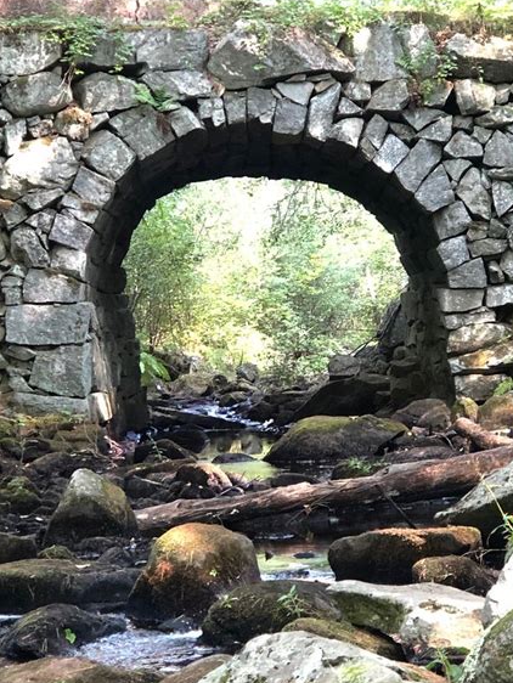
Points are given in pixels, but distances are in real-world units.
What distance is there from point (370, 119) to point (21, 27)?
3380mm

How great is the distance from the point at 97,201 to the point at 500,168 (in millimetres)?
3903

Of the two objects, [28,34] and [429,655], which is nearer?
[429,655]

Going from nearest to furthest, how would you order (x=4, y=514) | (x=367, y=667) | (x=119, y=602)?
(x=367, y=667) → (x=119, y=602) → (x=4, y=514)

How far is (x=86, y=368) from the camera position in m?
7.62

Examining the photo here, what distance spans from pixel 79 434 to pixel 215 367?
10.9 m

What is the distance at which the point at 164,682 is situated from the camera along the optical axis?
2.43m

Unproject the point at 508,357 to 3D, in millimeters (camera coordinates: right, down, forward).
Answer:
(2395, 156, 7887)

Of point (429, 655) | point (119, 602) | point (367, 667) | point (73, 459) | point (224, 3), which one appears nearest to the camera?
point (367, 667)

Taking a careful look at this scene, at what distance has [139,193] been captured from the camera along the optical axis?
29.6ft

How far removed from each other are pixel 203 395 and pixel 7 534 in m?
10.4

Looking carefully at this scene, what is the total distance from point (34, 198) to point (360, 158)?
3.18 metres

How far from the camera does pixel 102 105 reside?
7.65m

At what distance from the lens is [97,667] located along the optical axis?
8.22 ft

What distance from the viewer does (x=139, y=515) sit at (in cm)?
475

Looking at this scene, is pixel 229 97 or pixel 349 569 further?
pixel 229 97

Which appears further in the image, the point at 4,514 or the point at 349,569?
the point at 4,514

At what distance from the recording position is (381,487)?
15.7 ft

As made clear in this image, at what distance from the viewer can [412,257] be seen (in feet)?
31.7

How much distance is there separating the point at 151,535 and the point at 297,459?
9.29 feet

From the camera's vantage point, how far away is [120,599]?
369 cm

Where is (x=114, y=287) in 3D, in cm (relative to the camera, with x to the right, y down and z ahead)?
(-170, -65, 988)

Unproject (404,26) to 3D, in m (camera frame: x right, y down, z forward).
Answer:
(1.43, -3.05, 7.97)
